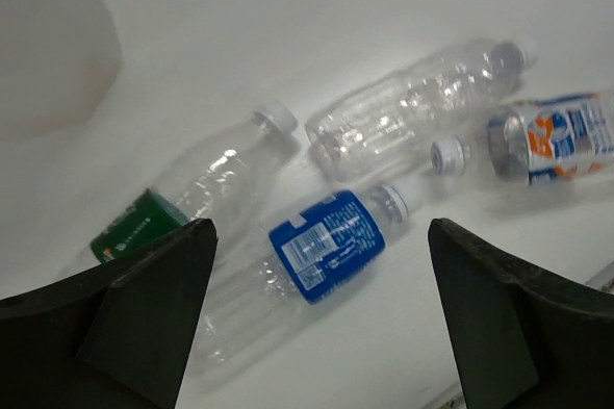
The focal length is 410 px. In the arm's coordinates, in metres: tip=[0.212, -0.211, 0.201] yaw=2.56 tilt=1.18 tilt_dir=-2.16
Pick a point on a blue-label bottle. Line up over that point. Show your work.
Blue-label bottle: at (318, 247)
Spot straight below the gripper: (325, 261)
Error right in the picture ≈ -0.005 m
Error up in the picture ≈ 0.009 m
Picture right, in the arm's axes = (cos(yaw), sin(yaw)) = (cos(2.56), sin(2.56)) = (-0.836, 0.549)
Picture up, in the arm's axes = (-sin(yaw), cos(yaw)) = (-0.549, -0.836)
Move = error right * picture right + error up * picture up = -0.005 * (-0.836, 0.549) + 0.009 * (-0.549, -0.836) = (-0.001, -0.010) m
Goal = tip + move = (0.212, -0.211) + (-0.001, -0.010) = (0.211, -0.221) m
Distance to move = sqrt((-0.001)^2 + (-0.010)^2) = 0.010 m
Lined up already (within 0.02 m)? 0.010 < 0.02, so yes
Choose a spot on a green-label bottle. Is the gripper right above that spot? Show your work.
Green-label bottle: at (177, 210)
Spot straight below the gripper: (325, 261)
Error right in the picture ≈ -0.105 m
Error up in the picture ≈ 0.035 m
Picture right, in the arm's axes = (cos(yaw), sin(yaw)) = (cos(2.56), sin(2.56)) = (-0.836, 0.549)
Picture up, in the arm's axes = (-sin(yaw), cos(yaw)) = (-0.549, -0.836)
Move = error right * picture right + error up * picture up = -0.105 * (-0.836, 0.549) + 0.035 * (-0.549, -0.836) = (0.069, -0.087) m
Goal = tip + move = (0.212, -0.211) + (0.069, -0.087) = (0.281, -0.298) m
Distance to move = sqrt(0.069^2 + (-0.087)^2) = 0.111 m
Lined up (within 0.02 m)? 0.111 >= 0.02, so no
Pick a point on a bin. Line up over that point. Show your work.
Bin: at (47, 42)
Spot straight below the gripper: (325, 261)
Error right in the picture ≈ -0.191 m
Error up in the picture ≈ 0.145 m
Picture right, in the arm's axes = (cos(yaw), sin(yaw)) = (cos(2.56), sin(2.56)) = (-0.836, 0.549)
Picture up, in the arm's axes = (-sin(yaw), cos(yaw)) = (-0.549, -0.836)
Move = error right * picture right + error up * picture up = -0.191 * (-0.836, 0.549) + 0.145 * (-0.549, -0.836) = (0.080, -0.226) m
Goal = tip + move = (0.212, -0.211) + (0.080, -0.226) = (0.292, -0.437) m
Distance to move = sqrt(0.080^2 + (-0.226)^2) = 0.240 m
Lined up already (within 0.02 m)? 0.240 >= 0.02, so no
